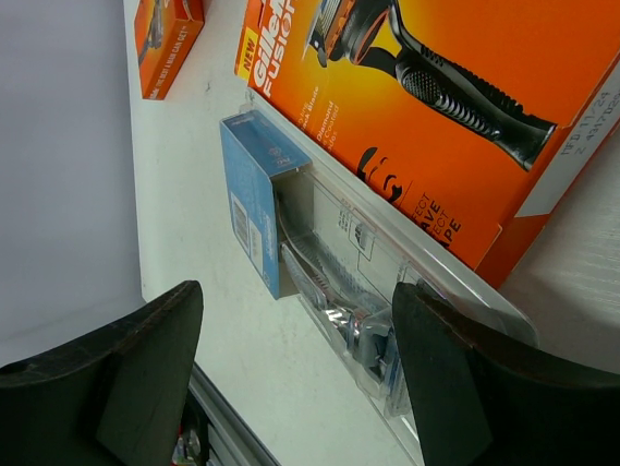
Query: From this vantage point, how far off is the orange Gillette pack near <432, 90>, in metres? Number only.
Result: 0.134
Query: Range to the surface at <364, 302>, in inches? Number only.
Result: 6.9
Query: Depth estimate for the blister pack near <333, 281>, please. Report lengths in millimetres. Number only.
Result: 191
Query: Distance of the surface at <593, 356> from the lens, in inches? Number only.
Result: 4.8
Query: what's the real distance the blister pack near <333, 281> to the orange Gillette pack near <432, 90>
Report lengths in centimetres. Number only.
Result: 9.1
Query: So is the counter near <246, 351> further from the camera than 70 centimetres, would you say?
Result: no
